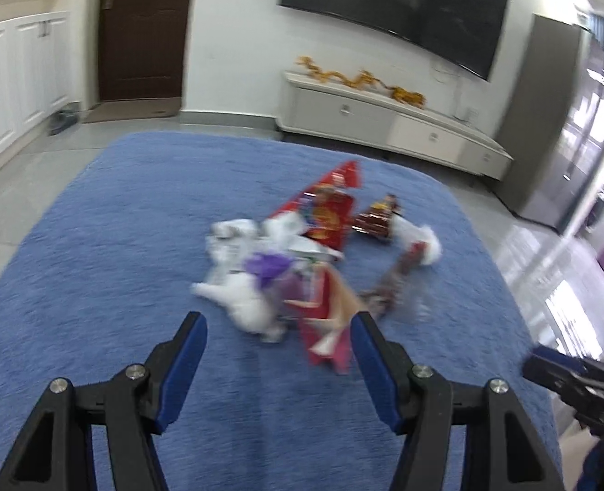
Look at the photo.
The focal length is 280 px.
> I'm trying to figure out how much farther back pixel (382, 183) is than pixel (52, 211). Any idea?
Approximately 0.18m.
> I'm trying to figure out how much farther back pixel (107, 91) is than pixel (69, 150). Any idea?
Approximately 0.57m.
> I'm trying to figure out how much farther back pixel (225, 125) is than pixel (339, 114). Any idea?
Approximately 0.21m.
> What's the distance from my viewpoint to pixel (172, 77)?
Maybe 1.81m.
